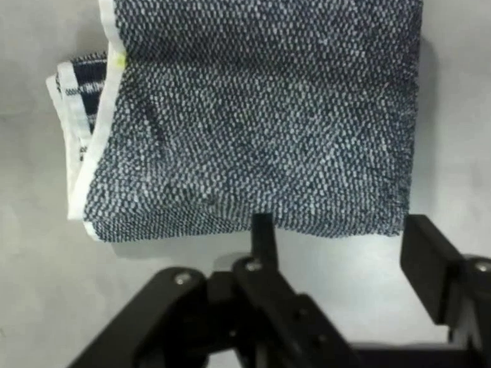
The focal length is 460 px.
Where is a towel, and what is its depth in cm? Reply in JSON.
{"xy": [239, 110], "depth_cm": 26.6}
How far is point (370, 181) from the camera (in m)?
0.264
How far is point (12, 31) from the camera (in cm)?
33.4
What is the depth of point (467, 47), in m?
0.294
